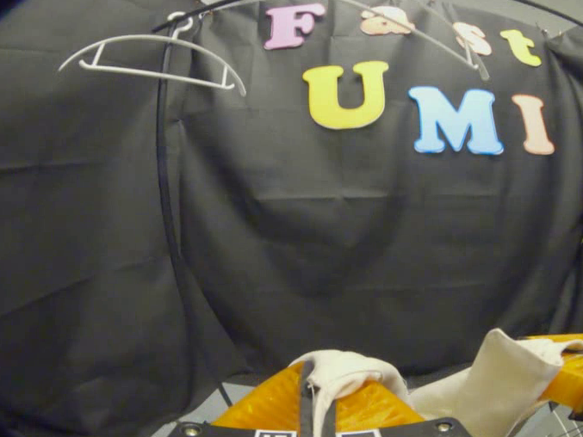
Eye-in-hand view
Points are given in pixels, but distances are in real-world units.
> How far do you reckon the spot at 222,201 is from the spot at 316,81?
684 mm.
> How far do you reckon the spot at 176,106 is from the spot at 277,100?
465 mm.
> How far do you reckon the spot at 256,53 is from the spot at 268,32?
172 mm.
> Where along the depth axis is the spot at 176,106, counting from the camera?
1070 mm.
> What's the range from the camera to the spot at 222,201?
1086 mm.
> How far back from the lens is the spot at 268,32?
1052 mm.
